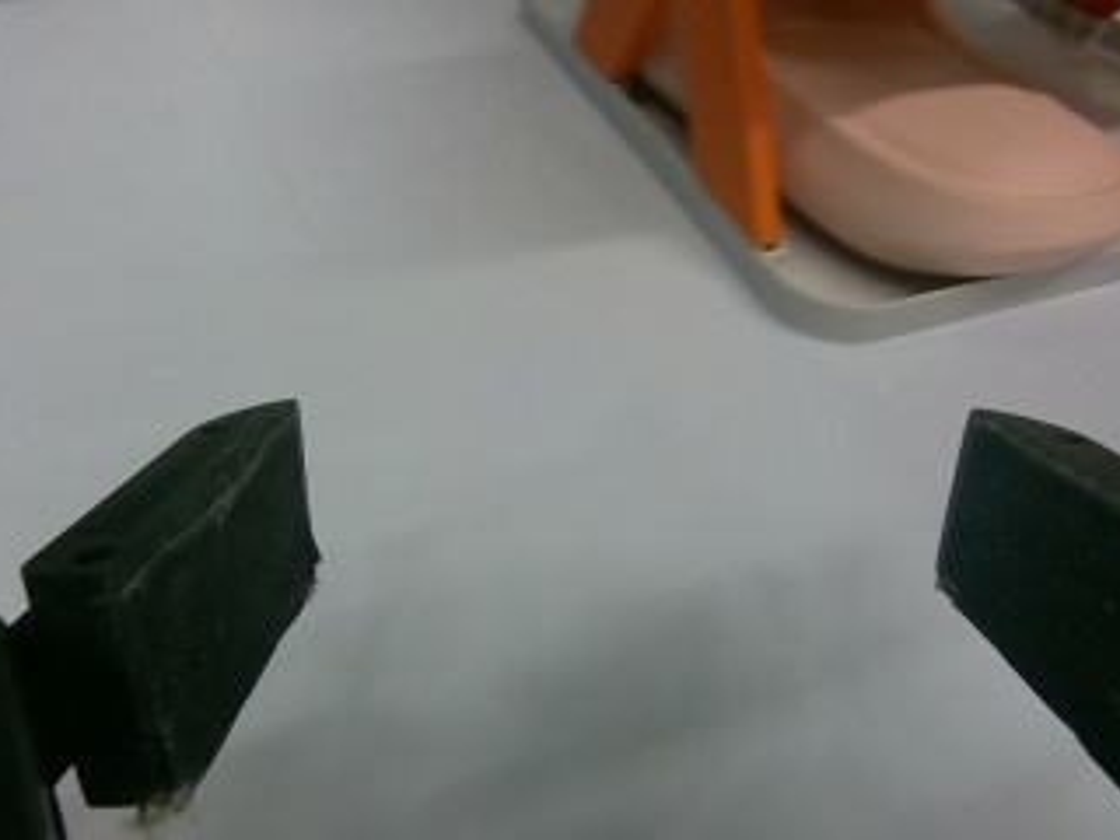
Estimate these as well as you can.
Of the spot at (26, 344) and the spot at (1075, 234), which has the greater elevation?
The spot at (1075, 234).
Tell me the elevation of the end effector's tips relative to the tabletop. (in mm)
44 millimeters.
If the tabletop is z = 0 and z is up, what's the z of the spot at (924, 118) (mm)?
38 millimeters.
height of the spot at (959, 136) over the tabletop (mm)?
38 millimeters.
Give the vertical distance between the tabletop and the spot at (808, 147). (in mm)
29 millimeters.
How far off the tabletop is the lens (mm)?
133 millimeters.
